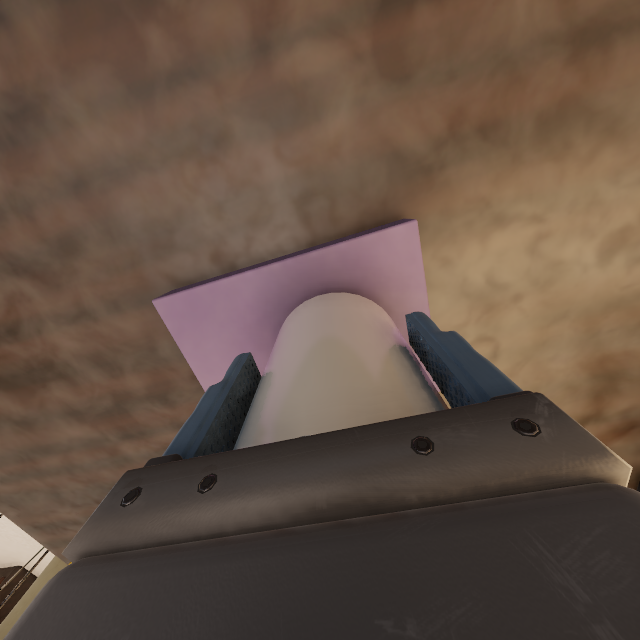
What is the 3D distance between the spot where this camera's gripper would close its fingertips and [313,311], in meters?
0.03

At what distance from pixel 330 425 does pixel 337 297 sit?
0.380 feet

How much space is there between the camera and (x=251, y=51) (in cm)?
16.6

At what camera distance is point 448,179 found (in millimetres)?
193

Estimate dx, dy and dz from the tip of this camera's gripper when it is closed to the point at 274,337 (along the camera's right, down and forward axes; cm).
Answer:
(-4.5, -0.2, 6.5)

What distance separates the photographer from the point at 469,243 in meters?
0.21

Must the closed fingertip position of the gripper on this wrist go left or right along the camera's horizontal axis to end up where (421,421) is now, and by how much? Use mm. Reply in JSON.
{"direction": "right", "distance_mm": 18}

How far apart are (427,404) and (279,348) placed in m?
0.08

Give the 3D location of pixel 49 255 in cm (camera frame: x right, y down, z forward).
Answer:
(-24.2, -5.8, 22.3)

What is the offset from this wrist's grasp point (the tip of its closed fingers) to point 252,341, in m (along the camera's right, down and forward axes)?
(-0.065, 0.002, 0.067)

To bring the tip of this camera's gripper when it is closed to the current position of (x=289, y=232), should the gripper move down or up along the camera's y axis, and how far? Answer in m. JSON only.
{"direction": "up", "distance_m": 0.091}

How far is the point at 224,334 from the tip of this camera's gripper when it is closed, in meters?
0.11

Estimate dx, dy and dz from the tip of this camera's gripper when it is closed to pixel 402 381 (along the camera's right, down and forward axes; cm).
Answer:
(2.5, 0.6, -6.0)

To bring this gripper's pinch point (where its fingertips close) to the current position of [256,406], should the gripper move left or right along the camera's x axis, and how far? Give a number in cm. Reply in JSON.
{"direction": "left", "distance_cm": 3.1}

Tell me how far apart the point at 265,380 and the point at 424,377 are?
72 millimetres

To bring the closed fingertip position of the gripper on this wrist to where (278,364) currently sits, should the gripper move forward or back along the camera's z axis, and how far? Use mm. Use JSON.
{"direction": "back", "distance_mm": 34}

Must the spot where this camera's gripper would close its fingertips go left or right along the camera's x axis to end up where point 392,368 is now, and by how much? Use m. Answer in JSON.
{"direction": "right", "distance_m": 0.023}

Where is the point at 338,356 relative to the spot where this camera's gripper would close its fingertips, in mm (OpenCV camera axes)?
(2, -2, -50)

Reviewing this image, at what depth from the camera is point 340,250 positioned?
187mm

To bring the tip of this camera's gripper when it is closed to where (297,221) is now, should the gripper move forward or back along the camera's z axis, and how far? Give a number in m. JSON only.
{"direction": "forward", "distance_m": 0.056}
